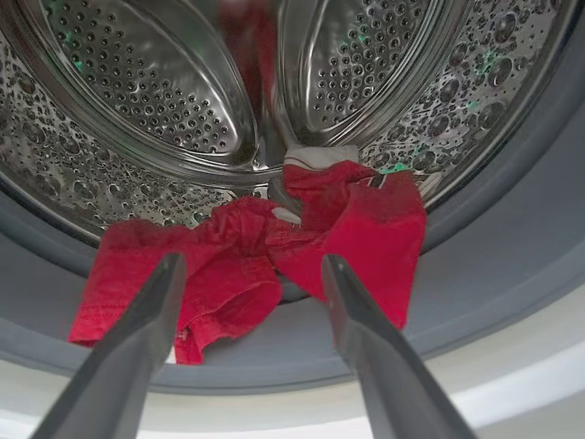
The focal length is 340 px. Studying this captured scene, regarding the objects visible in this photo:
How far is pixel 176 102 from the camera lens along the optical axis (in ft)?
1.470

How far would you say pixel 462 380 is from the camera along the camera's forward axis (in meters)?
0.197

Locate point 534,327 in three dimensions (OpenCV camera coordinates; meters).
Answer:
(0.121, 0.054, 0.178)

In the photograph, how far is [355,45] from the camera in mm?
437

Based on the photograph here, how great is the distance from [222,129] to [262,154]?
0.228 feet

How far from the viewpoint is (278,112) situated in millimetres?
477

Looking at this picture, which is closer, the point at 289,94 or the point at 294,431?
the point at 294,431

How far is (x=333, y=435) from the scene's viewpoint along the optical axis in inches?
8.32

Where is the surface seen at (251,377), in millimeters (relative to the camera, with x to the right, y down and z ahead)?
(-23, 91, 192)

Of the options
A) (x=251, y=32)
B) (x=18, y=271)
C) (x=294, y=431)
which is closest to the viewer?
(x=18, y=271)

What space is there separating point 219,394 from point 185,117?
0.374 metres

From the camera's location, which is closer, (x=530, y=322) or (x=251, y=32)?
(x=530, y=322)

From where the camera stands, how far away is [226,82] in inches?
17.25

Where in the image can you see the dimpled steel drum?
(147, 80)

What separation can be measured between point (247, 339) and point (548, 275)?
146 millimetres

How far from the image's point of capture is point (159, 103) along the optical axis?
446 mm

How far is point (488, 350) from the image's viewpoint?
18.8cm

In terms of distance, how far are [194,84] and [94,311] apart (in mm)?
358
